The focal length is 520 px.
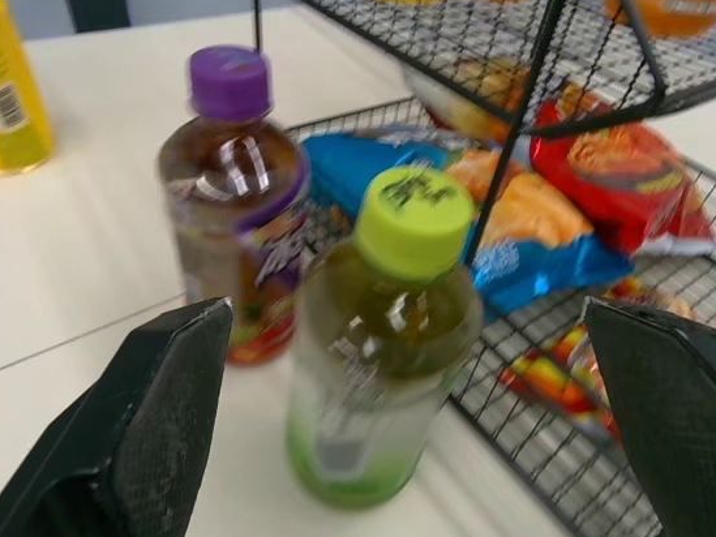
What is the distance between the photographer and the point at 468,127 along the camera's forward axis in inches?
13.40

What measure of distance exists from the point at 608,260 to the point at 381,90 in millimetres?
311

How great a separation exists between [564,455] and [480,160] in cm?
15.9

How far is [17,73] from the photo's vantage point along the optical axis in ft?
1.102

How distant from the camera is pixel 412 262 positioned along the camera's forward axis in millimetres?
139

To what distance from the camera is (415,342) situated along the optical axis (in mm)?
151

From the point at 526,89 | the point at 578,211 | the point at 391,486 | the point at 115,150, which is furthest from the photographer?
the point at 115,150

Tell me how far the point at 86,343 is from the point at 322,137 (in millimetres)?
177

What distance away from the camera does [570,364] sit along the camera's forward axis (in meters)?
0.263

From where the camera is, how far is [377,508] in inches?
8.96

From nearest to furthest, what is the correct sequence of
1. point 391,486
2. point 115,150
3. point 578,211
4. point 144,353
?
1. point 144,353
2. point 391,486
3. point 578,211
4. point 115,150

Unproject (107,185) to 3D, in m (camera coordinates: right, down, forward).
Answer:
(-0.180, -0.060, 0.372)

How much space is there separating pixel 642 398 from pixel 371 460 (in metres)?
0.129

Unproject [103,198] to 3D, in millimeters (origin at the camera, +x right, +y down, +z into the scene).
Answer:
(-178, -49, 361)

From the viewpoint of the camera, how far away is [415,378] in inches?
6.08

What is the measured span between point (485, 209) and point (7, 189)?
0.335 metres

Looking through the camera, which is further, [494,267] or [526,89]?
[494,267]

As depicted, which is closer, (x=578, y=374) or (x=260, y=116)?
(x=260, y=116)

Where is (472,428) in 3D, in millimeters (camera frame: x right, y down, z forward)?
(58, 81, 259)

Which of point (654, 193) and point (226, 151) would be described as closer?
point (226, 151)

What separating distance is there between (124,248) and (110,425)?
29.4 centimetres

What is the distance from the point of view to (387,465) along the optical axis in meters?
0.199

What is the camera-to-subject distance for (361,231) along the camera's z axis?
145 millimetres
